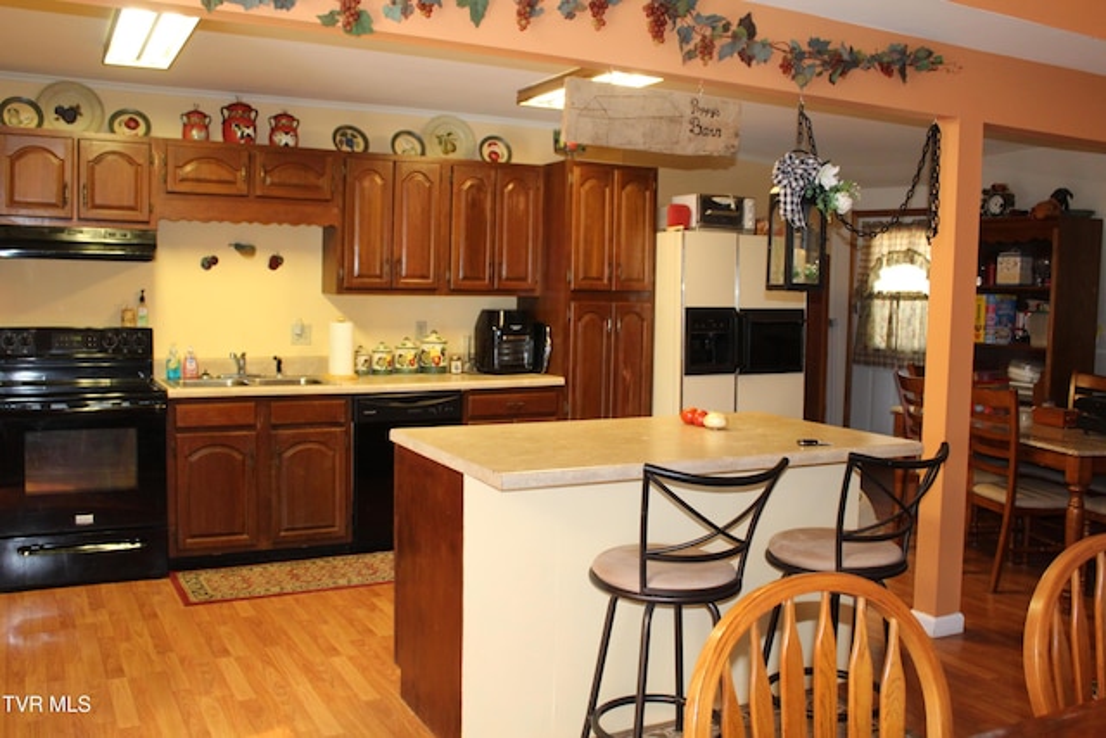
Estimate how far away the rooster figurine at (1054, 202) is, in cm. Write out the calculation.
Edges: (1033, 217), (1070, 189)
Real size ≈ 28.9 cm
Apparent size = √((1070 - 1033)² + (217 - 189)²) = 46 px
Focal length ≈ 1040 px
Depth = focal length × real size / apparent size = 1040 × 28.9 / 46 = 653.4 cm
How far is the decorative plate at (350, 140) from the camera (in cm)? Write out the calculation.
Edges: (332, 139), (368, 139)
Real size ≈ 20.5 cm
Apparent size = 368 - 332 = 36 px
Depth = focal length × real size / apparent size = 1040 × 20.5 / 36 = 592.2 cm
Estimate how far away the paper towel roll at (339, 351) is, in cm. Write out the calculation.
Edges: (341, 319), (341, 377)
Real size ≈ 31.9 cm
Apparent size = 377 - 319 = 58 px
Depth = focal length × real size / apparent size = 1040 × 31.9 / 58 = 572.0 cm
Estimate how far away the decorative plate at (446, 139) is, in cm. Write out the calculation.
Edges: (423, 136), (475, 137)
Real size ≈ 30.3 cm
Apparent size = √((475 - 423)² + (137 - 136)²) = 52 px
Depth = focal length × real size / apparent size = 1040 × 30.3 / 52 = 606.0 cm
